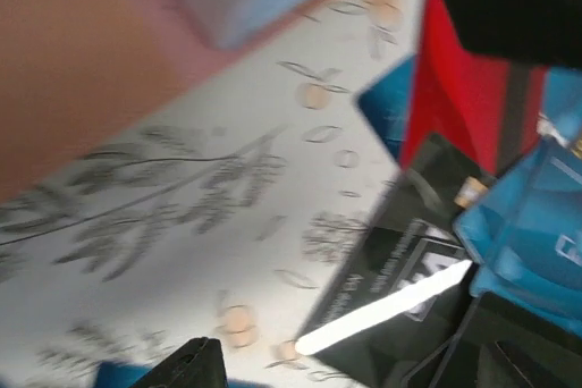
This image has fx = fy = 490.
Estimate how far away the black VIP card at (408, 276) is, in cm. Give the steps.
Real span: about 8.4 cm
Edge pixels: (353, 377), (472, 161)
Span in the image = sqrt((472 - 353)^2 + (377 - 161)^2) = 247 px
Depth = focal length * real span / span in the image = 490 * 8.4 / 247 = 16.7 cm
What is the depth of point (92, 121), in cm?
13.6
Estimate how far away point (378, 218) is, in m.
0.16
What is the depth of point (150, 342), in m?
0.14
